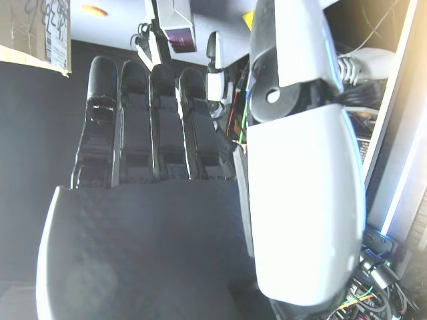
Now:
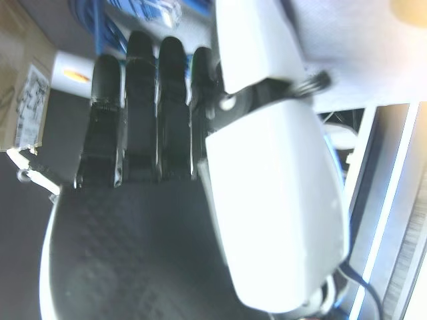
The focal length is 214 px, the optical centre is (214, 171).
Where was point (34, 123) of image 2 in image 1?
[61, 44]
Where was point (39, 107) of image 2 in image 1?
[62, 28]
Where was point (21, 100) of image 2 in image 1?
[44, 12]
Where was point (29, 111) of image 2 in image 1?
[54, 28]
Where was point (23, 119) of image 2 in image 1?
[49, 33]
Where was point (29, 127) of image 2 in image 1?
[57, 46]
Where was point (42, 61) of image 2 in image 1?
out of view
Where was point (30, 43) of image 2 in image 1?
out of view
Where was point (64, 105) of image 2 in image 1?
[87, 56]
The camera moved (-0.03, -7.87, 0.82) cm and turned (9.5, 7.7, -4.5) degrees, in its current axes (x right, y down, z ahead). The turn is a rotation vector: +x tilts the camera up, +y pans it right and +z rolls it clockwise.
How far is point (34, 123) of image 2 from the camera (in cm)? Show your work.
Same point in image 1: (61, 44)
Lens distortion: too large to triangulate
Depth by eye ≈ 25.0 cm
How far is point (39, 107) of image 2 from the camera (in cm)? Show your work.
Same point in image 1: (62, 28)
Lens distortion: too large to triangulate
Depth by eye ≈ 25.5 cm
